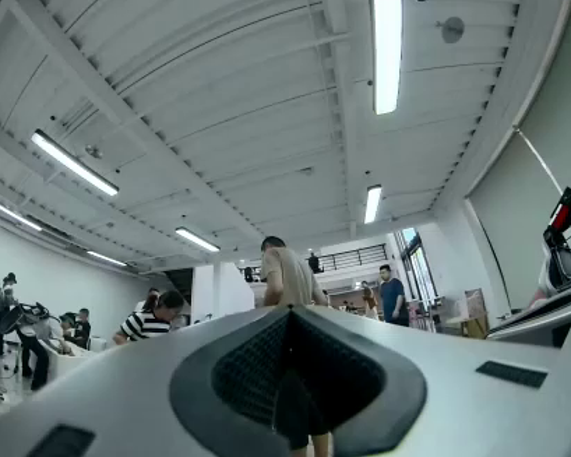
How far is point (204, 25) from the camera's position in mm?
1041

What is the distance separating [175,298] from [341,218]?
3.432 m

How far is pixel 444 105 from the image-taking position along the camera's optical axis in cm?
178.5

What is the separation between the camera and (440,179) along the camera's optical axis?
319.9cm

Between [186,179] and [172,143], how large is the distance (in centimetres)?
49.7

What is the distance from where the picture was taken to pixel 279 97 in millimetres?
1689

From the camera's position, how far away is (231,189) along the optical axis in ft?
9.738

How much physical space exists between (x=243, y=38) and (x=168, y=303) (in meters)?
2.184

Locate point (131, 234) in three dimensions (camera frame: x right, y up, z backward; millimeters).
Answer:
(-3373, -201, -4077)

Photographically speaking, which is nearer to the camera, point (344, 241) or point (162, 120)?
point (162, 120)

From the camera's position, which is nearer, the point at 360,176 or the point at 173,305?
the point at 173,305

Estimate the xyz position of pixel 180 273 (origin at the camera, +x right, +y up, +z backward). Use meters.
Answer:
(-2.863, -1.276, -5.473)

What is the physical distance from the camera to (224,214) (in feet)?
10.993

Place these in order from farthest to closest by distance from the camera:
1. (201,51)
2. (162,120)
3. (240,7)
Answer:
1. (162,120)
2. (201,51)
3. (240,7)

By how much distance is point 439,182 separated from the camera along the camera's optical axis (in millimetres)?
3288

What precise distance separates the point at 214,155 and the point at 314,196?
1.729 meters

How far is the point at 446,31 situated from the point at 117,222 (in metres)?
5.353

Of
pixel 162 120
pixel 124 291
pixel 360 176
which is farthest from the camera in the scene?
pixel 124 291

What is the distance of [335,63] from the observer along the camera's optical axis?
131.7 centimetres

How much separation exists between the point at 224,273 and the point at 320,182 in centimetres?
334.5

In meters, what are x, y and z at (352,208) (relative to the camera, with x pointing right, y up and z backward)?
(1.226, 0.344, -3.731)

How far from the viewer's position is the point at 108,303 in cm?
403.3

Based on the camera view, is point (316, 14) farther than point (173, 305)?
No
